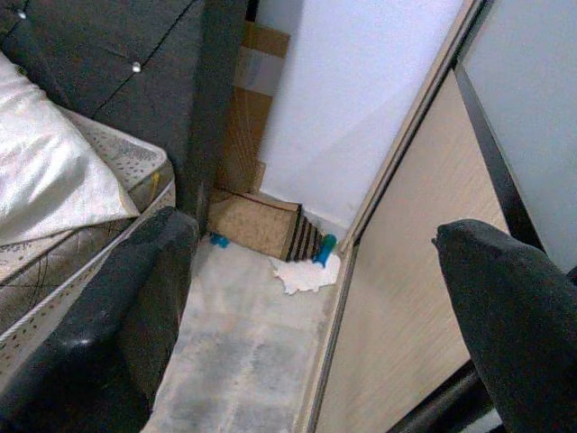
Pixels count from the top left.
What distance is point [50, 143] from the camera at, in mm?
~538 mm
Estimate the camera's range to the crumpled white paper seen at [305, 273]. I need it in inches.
~43.5 in
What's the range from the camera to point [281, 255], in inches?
~43.4 in
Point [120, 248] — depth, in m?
~0.072 m
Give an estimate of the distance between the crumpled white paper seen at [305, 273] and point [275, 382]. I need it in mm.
~335 mm
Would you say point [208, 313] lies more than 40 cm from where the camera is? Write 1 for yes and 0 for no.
1
